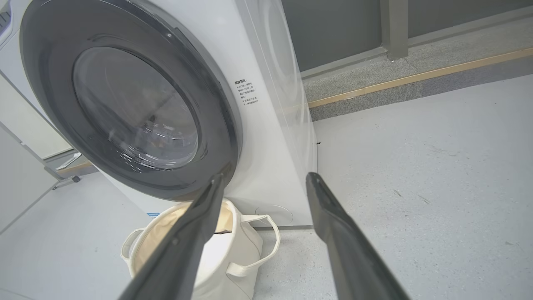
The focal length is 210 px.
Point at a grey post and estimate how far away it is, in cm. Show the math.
Pixel: (394, 24)
Edges: (381, 30), (407, 30)
Size in the image = 407 − 381 = 26 px
Physical size ≈ 11.8 cm
Distance = focal length × physical size ÷ size in the image = 210 × 11.8 ÷ 26 = 95.3 cm
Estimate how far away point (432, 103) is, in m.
0.878
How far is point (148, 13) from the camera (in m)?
0.286
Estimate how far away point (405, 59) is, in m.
1.023
